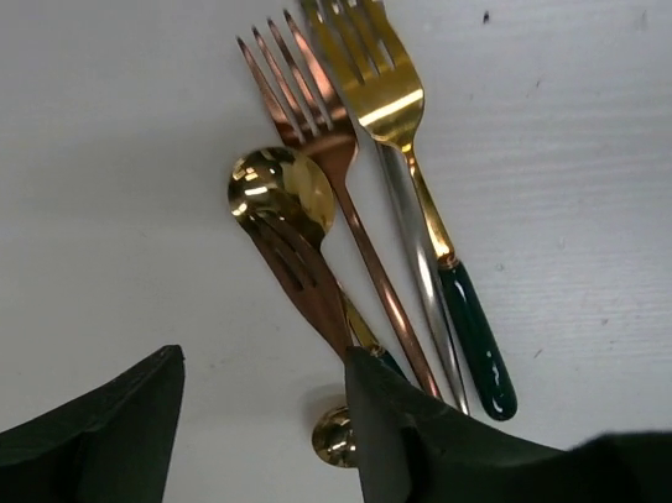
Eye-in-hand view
Q1. So is the copper fork at <313, 124> left of the fingers, or right of them?
A1. right

Q2. The distance from the gripper fingertips to the teal handle at <477, 339> is what?
A2. 10.2 cm

Q3. Given the gripper's current pointing direction, how far ahead of the fingertips is the copper fork at <313, 124>?
A3. 8.6 cm

Q4. distance from fingertips to the gold spoon at <274, 185>?
A4. 6.9 cm

